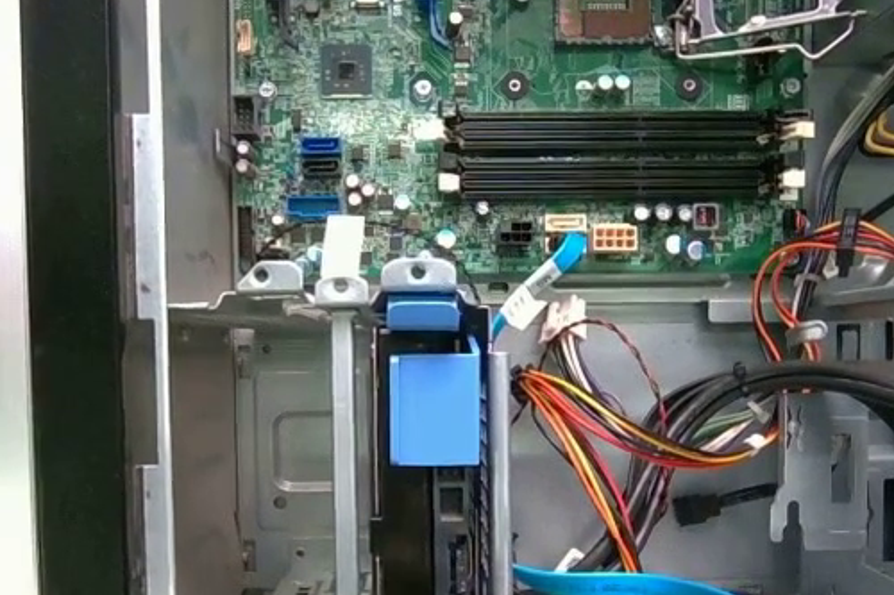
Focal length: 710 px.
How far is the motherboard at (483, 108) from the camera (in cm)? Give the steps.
True span ≈ 24.0 cm
Edge pixels: (233, 108), (798, 108)
Span in the image = 798 - 233 = 565 px
Distance = focal length * true span / span in the image = 710 * 24.0 / 565 = 30.2 cm
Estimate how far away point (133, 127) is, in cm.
15.2
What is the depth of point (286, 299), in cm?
17.8
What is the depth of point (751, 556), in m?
0.33
